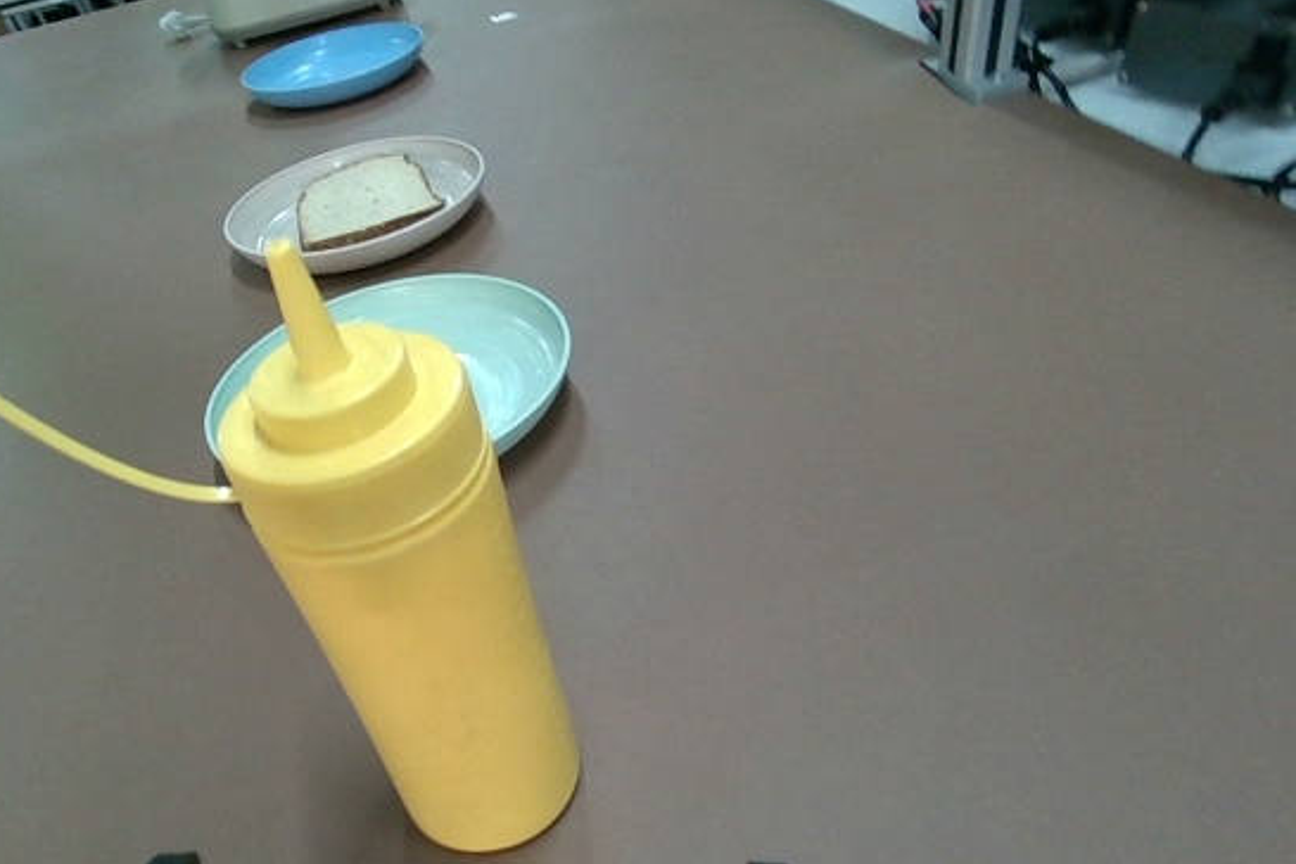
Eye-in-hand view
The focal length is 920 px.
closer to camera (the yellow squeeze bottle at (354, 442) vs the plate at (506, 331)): the yellow squeeze bottle
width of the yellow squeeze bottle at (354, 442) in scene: 0.056 metres
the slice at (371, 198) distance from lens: 0.689 metres
